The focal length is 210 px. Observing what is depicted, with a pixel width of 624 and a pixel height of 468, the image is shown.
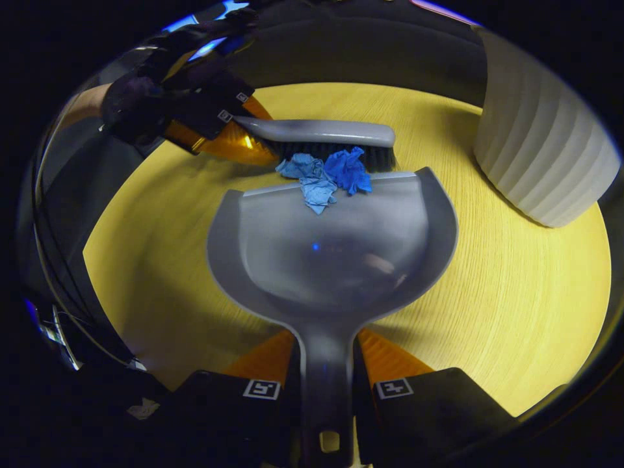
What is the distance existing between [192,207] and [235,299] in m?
0.189

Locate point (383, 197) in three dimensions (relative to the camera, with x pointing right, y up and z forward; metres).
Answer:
(0.067, 0.039, 0.183)

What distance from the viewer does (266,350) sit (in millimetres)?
101

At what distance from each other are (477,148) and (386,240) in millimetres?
183

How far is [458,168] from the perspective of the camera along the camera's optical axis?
0.193 m

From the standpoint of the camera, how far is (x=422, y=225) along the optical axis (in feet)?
0.533

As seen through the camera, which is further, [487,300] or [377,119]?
[377,119]

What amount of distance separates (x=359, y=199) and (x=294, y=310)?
12.5cm

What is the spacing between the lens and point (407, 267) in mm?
151

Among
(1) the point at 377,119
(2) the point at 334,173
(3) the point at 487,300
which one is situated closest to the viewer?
(3) the point at 487,300

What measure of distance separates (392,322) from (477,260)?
0.318 feet

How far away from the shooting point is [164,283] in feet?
0.657

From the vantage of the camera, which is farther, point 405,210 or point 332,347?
point 405,210

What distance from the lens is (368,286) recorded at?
0.501ft

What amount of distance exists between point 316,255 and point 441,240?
10.3 centimetres

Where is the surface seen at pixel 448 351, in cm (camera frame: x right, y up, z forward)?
(10.3, -10.2, 10.8)

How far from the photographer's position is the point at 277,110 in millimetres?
353

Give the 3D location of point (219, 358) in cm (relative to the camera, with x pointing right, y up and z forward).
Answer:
(-8.8, -12.9, 14.6)

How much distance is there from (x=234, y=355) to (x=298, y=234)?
14.1cm

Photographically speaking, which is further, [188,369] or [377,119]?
[377,119]

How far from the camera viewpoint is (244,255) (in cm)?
18.8

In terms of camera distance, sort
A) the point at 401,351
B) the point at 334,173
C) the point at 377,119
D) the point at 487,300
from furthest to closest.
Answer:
1. the point at 377,119
2. the point at 334,173
3. the point at 487,300
4. the point at 401,351

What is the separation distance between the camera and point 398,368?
0.244 ft
